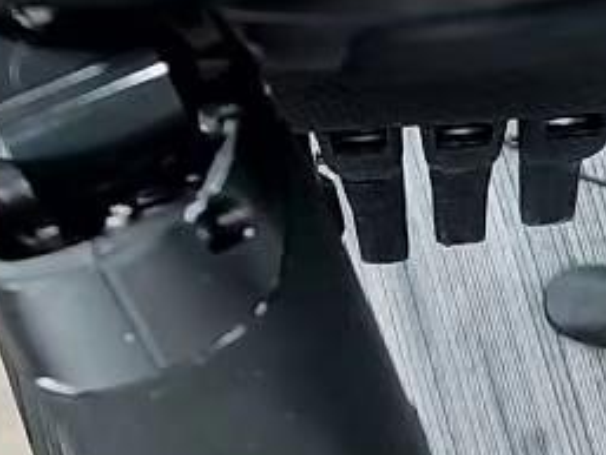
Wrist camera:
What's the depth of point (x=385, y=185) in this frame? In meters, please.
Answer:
0.126 m
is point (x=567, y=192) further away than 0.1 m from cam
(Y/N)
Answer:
Y
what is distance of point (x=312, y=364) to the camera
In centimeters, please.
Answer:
6.6 cm
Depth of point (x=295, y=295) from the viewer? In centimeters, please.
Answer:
6.6 cm
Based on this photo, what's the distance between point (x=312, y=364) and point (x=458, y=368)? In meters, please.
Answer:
0.541 m
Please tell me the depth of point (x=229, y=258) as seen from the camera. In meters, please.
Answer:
0.062 m
